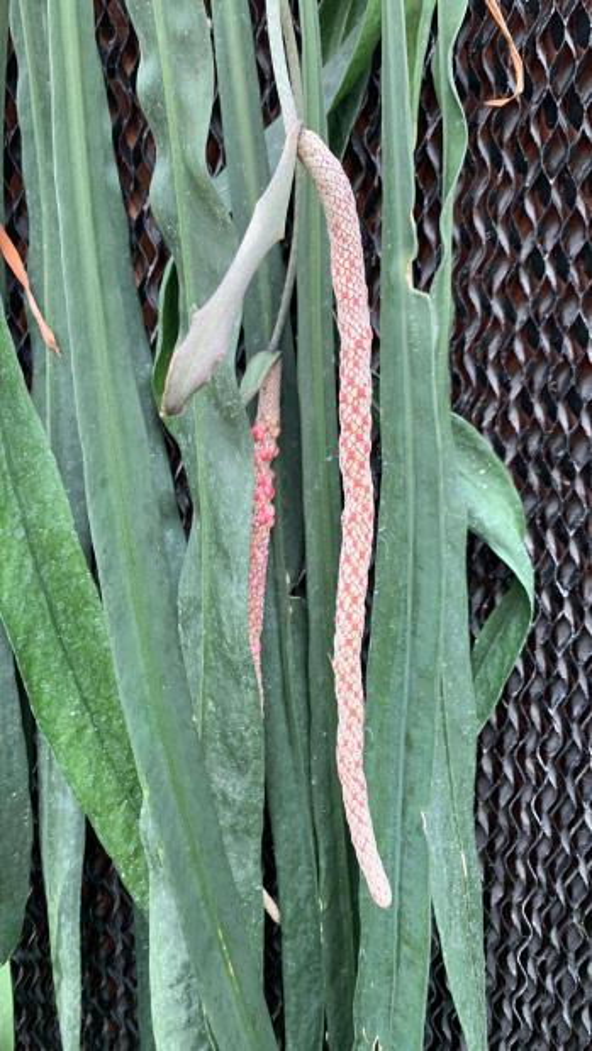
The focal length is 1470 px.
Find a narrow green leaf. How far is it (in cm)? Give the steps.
Position in the image: (280, 560)
Edges: (238, 9), (314, 1043)
Span in pixels = √((314 − 238)² + (1043 − 9)²) = 1037 px
Physical span ≈ 34.4 cm
Distance from the camera = focal length × physical span / span in pixels = 1470 × 34.4 / 1037 = 48.8 cm
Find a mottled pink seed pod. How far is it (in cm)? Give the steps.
Position in the image: (353, 497)
Edges: (306, 131), (380, 904)
Span in pixels = √((380 − 306)² + (904 − 131)²) = 777 px
Physical span ≈ 23.0 cm
Distance from the camera = focal length × physical span / span in pixels = 1470 × 23.0 / 777 = 43.5 cm
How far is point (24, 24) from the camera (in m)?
0.472
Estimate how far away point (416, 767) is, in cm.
46.1
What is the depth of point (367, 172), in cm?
53.8
